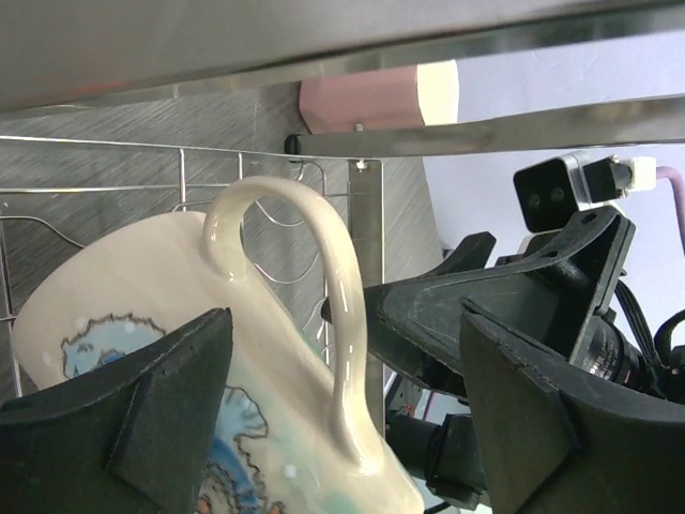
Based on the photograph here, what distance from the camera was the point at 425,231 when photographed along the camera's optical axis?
2.054 feet

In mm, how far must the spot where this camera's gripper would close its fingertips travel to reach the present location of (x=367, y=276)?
236

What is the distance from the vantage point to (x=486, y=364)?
0.117 meters

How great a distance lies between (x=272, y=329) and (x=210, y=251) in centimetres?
3.4

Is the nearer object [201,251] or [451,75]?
[201,251]

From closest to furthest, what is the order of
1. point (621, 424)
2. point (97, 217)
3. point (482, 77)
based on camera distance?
1. point (621, 424)
2. point (97, 217)
3. point (482, 77)

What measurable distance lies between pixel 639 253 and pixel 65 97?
0.661 meters

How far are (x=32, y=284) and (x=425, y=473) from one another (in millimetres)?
415

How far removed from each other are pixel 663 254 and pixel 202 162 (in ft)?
1.851

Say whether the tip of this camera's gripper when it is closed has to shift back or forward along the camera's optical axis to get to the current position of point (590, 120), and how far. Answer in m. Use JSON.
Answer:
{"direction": "forward", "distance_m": 0.069}

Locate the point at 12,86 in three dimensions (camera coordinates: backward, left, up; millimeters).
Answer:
(-85, 60, 31)

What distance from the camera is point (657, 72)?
18.07 inches

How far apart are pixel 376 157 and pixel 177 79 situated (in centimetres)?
27.3

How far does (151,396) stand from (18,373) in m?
0.175

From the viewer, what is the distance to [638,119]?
0.668ft

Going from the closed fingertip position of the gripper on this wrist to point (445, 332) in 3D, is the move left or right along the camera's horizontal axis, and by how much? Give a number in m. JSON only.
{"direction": "right", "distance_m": 0.040}

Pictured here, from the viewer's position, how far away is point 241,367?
0.149 metres

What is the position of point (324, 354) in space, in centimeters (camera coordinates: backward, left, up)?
(-43.3, 1.6, -9.2)

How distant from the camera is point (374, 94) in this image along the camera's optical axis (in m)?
0.327

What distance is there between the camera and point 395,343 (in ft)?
0.779

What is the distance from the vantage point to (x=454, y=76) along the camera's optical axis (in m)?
0.368

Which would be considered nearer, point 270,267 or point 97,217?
point 97,217

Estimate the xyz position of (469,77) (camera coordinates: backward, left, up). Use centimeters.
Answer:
(-54.4, -15.0, 21.2)

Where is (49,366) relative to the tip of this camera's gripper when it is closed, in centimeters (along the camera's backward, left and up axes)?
(-0.8, 10.0, -1.9)

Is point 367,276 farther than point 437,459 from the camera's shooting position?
No

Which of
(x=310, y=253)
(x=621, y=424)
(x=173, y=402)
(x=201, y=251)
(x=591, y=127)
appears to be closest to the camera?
(x=621, y=424)

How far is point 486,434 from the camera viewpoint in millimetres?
116
